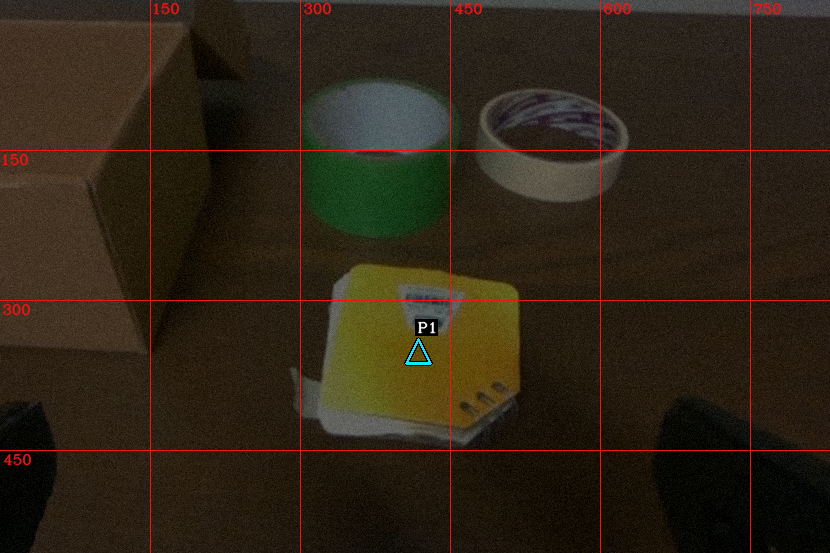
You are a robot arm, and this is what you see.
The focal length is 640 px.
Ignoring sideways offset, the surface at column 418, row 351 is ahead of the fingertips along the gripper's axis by 0.151 m.
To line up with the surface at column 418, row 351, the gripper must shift right.
